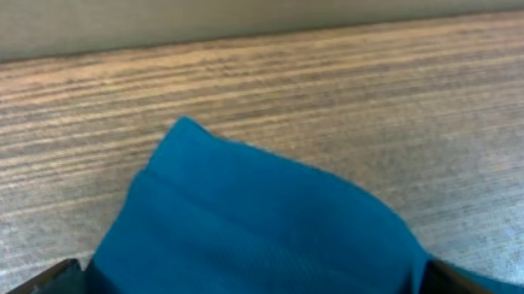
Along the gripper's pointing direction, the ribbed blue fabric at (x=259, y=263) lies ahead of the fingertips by 0.7 centimetres.
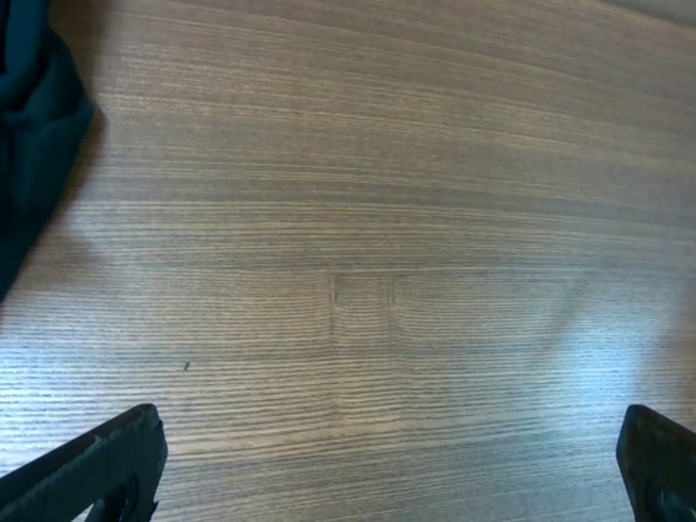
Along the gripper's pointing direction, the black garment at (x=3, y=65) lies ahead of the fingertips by 17.8 centimetres.
